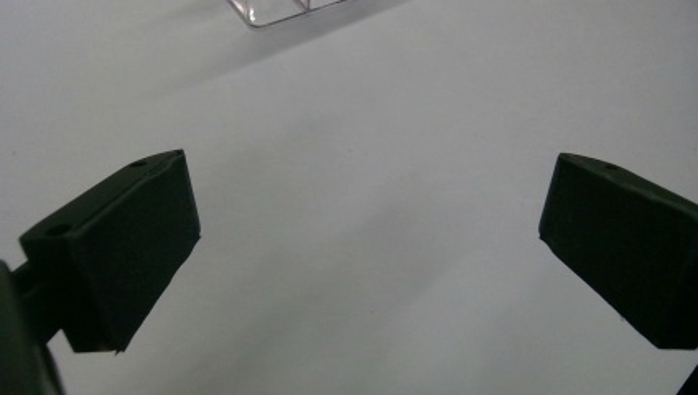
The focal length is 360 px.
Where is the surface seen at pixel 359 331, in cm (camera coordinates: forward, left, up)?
(15.1, -0.4, -5.7)

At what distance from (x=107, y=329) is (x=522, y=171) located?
7.96 inches

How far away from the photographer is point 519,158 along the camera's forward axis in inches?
8.14

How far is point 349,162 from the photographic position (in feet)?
0.636

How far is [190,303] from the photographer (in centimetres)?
14.9

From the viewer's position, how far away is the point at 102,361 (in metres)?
0.136

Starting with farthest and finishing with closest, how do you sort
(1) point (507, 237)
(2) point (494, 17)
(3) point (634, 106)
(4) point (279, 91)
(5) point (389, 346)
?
1. (2) point (494, 17)
2. (3) point (634, 106)
3. (4) point (279, 91)
4. (1) point (507, 237)
5. (5) point (389, 346)

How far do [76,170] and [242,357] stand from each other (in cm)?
12.3

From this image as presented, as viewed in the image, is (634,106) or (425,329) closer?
(425,329)

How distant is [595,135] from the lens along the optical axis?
222 mm

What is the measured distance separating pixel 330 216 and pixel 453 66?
0.468 feet

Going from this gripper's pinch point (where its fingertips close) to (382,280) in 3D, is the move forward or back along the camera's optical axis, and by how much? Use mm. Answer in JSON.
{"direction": "forward", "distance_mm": 55}

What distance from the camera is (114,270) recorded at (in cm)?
6.3

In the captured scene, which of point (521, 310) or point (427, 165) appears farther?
point (427, 165)

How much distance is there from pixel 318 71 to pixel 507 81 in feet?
0.416

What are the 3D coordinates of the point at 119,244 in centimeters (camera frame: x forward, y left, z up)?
(6.4, 4.1, -0.8)

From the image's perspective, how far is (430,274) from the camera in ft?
0.548

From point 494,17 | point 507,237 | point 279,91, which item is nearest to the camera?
point 507,237

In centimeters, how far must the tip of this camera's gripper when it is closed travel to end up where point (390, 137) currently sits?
10.4

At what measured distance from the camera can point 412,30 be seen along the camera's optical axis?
0.257 metres

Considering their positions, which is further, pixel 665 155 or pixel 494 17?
pixel 494 17

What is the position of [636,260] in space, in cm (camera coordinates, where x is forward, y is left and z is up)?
(6.9, -5.6, -1.2)

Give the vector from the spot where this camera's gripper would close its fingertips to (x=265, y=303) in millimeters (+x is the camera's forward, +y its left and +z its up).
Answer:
(45, 40, -50)

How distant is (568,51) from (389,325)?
0.243 metres

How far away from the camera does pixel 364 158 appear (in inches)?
7.72

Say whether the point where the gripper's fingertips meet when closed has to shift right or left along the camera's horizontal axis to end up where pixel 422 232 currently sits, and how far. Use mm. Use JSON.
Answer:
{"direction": "right", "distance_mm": 31}

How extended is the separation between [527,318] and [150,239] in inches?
6.20
